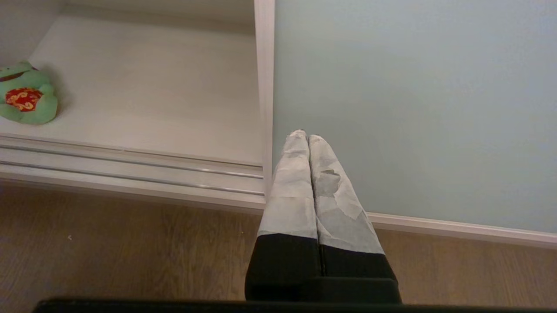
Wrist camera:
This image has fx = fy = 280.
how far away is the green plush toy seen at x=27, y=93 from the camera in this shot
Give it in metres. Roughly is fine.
Approx. 0.67 m.

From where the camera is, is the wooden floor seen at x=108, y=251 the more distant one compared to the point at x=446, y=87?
Yep.

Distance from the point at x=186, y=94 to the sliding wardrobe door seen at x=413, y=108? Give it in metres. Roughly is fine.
Approx. 0.62 m.

